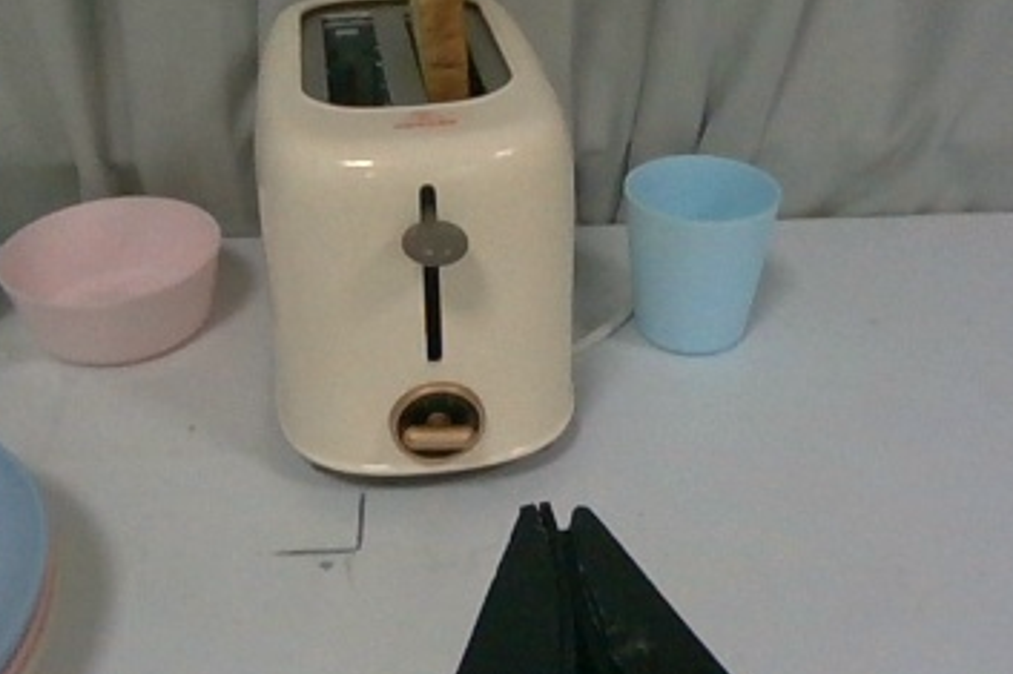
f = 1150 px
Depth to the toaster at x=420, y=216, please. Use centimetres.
About 43.0 centimetres.
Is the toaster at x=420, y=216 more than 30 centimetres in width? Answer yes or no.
no
